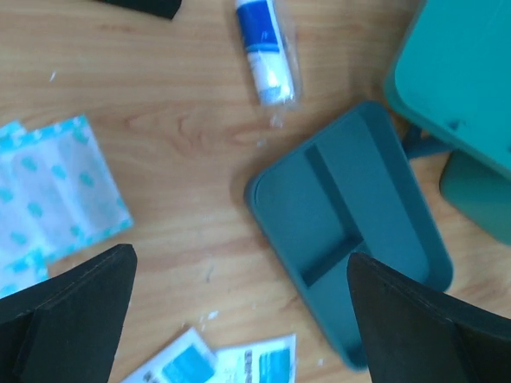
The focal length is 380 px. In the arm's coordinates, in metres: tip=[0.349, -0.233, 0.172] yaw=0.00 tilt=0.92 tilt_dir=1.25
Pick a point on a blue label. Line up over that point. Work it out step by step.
Blue label: at (254, 26)
Where the gripper would land: (165, 230)
Error right in the image ~ 0.060 m
Error up in the image ~ 0.159 m
Image right, in the arm's axes = (cos(yaw), sin(yaw)) = (cos(0.00), sin(0.00)) = (1.000, 0.000)
Image up, in the arm's axes = (-sin(yaw), cos(yaw)) = (0.000, 1.000)
Move = error right * image right + error up * image up = 0.060 * (1.000, 0.000) + 0.159 * (0.000, 1.000) = (0.060, 0.159) m
Goal = tip + move = (0.349, -0.233) + (0.060, 0.159) = (0.409, -0.074) m
Distance to move = sqrt(0.060**2 + 0.159**2) = 0.170 m
Lined up to begin with (within 0.02 m)? 0.170 >= 0.02, so no
